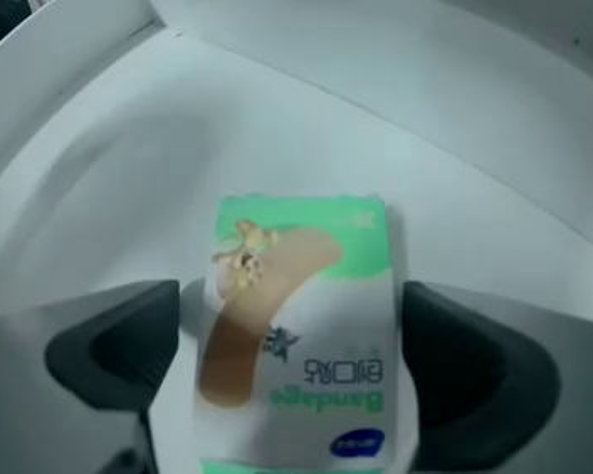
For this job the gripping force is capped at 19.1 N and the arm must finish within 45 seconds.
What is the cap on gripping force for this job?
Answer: The gripping force is capped at 19.1 N.
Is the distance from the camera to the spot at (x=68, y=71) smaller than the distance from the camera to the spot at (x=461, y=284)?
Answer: nope
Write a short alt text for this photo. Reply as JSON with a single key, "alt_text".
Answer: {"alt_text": "A green and white bandage package between two black gripper fingers on a white surface"}
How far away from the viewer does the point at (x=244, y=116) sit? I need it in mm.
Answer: 144mm
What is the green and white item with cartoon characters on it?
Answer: It is a package of bandages.
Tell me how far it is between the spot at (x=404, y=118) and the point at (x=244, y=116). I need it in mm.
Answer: 98mm
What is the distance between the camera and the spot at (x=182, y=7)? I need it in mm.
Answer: 144mm
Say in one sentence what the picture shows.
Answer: Two black gripper fingers are on either side of a green and white package of bandages lying on a white surface with raised edges.
